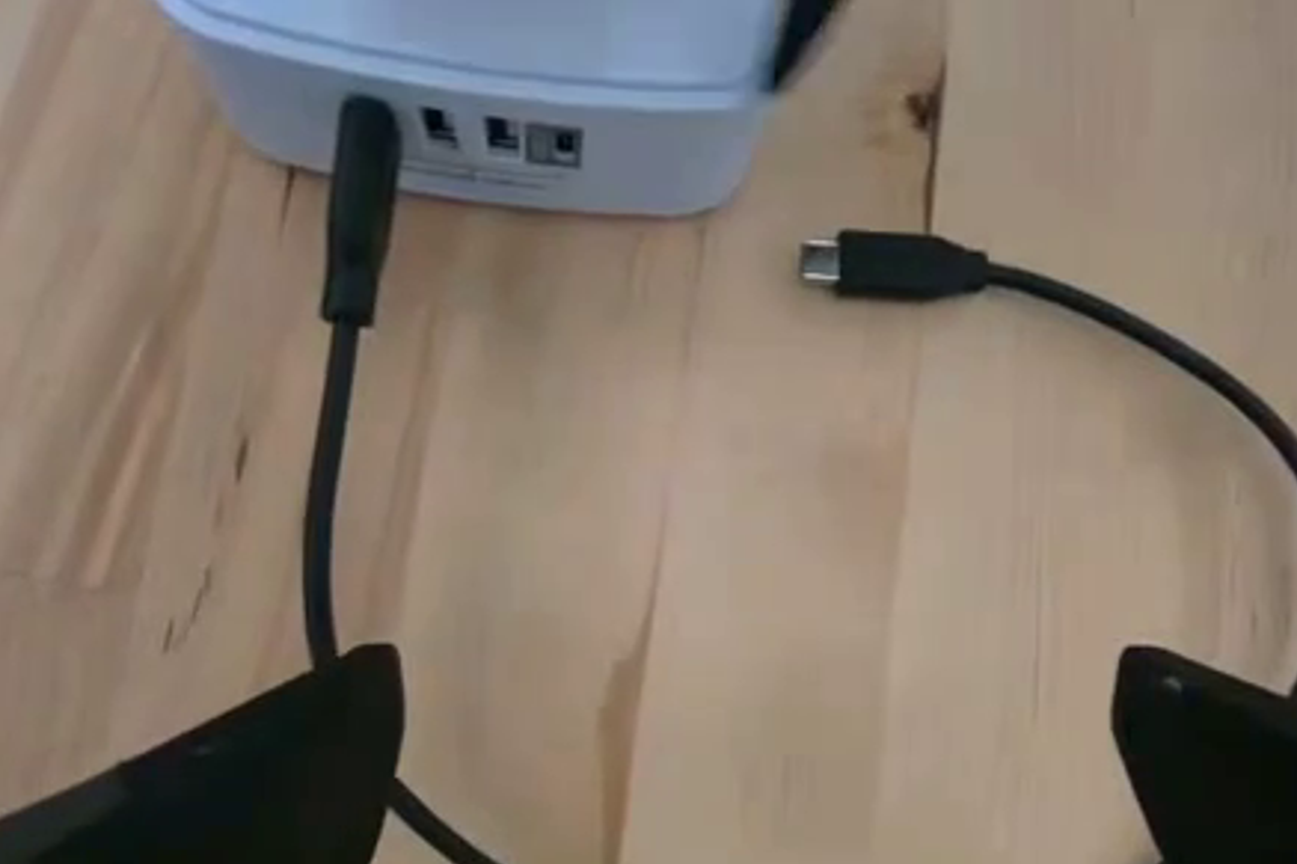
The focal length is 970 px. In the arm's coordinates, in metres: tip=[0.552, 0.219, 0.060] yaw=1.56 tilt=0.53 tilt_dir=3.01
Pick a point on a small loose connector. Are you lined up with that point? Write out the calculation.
Small loose connector: at (865, 268)
Spot straight below the gripper: (708, 687)
Offset right in the picture ≈ 0.029 m
Offset up in the picture ≈ 0.078 m
Picture right, in the arm's axes = (cos(yaw), sin(yaw)) = (cos(1.56), sin(1.56)) = (0.011, 1.000)
Picture up, in the arm's axes = (-sin(yaw), cos(yaw)) = (-1.000, 0.011)
Move = offset right × picture right + offset up × picture up = 0.029 × (0.011, 1.000) + 0.078 × (-1.000, 0.011) = (-0.078, 0.030) m
Goal = tip + move = (0.552, 0.219) + (-0.078, 0.030) = (0.474, 0.249) m
Distance to move = √((-0.078)² + 0.030²) = 0.084 m
Lined up (within 0.02 m)? 0.084 ≥ 0.02, so no
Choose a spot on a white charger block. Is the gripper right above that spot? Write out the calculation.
White charger block: at (488, 87)
Spot straight below the gripper: (708, 687)
Offset right in the picture ≈ -0.037 m
Offset up in the picture ≈ 0.088 m
Picture right, in the arm's axes = (cos(yaw), sin(yaw)) = (cos(1.56), sin(1.56)) = (0.011, 1.000)
Picture up, in the arm's axes = (-sin(yaw), cos(yaw)) = (-1.000, 0.011)
Move = offset right × picture right + offset up × picture up = -0.037 × (0.011, 1.000) + 0.088 × (-1.000, 0.011) = (-0.088, -0.036) m
Goal = tip + move = (0.552, 0.219) + (-0.088, -0.036) = (0.464, 0.183) m
Distance to move = √((-0.088)² + (-0.036)²) = 0.095 m
Lined up (within 0.02 m)? 0.095 ≥ 0.02, so no
